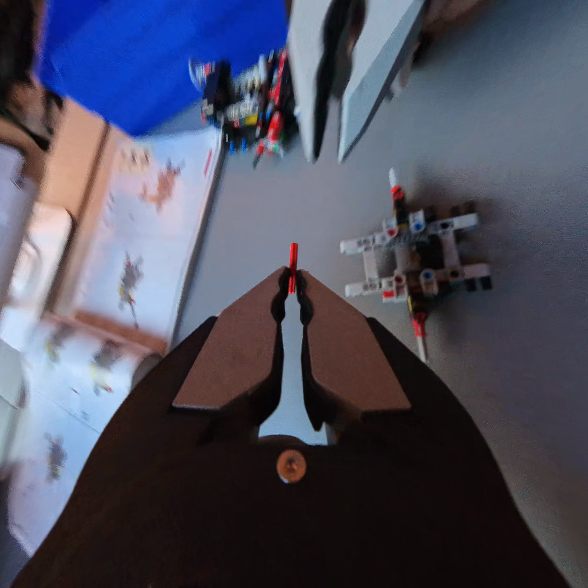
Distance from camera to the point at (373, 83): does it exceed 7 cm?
Yes.
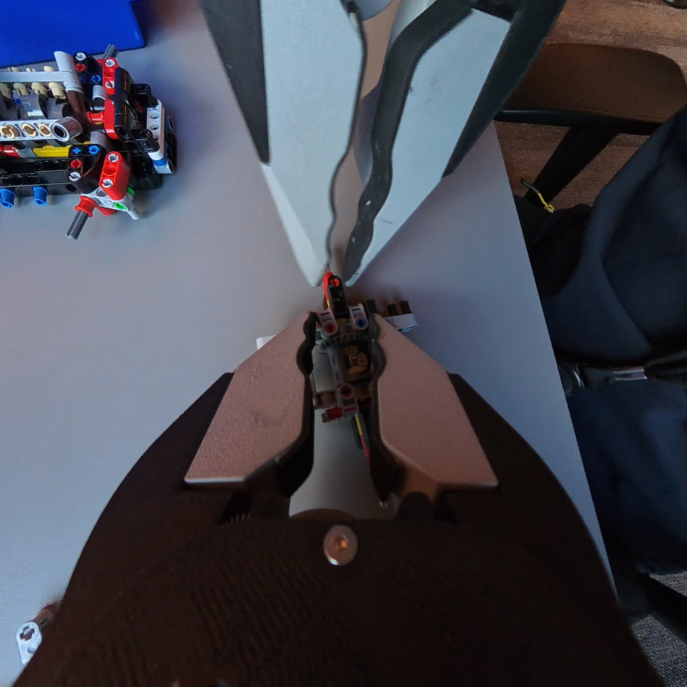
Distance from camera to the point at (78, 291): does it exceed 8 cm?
Yes.
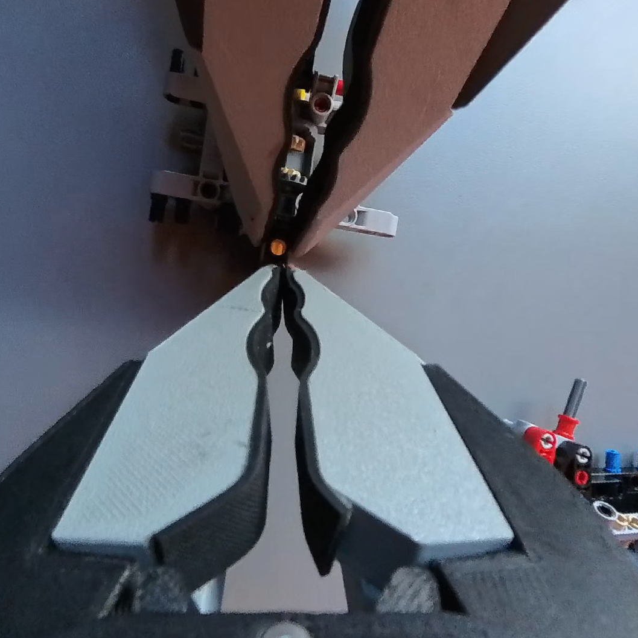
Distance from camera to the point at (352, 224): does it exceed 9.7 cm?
Yes.
